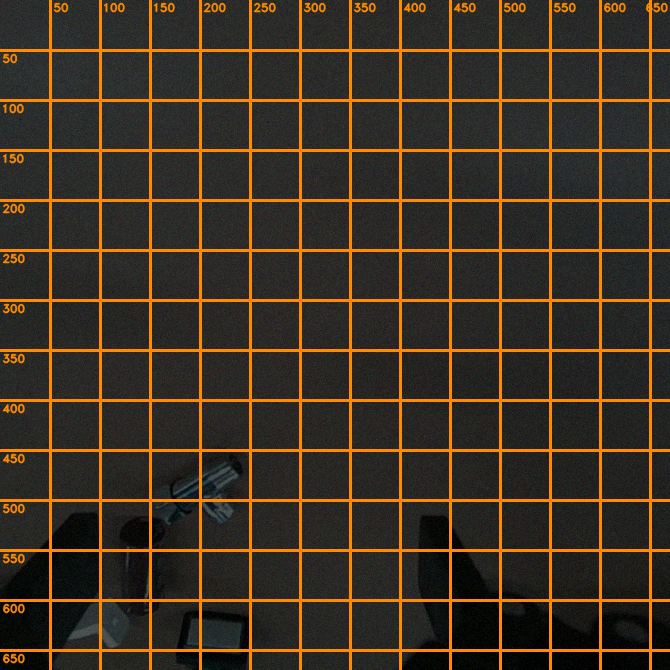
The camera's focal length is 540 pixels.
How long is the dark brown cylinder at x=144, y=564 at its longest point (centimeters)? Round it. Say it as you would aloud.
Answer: Seven centimetres.
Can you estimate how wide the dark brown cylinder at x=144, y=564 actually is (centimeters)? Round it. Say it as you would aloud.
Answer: Three centimetres.
